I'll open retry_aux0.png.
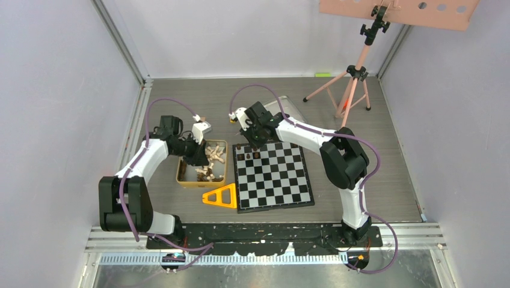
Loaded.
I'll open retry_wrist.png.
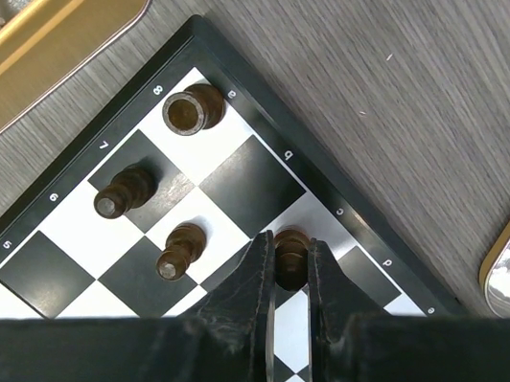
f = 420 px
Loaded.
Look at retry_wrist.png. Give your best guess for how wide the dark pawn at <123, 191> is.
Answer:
1.5 centimeters.
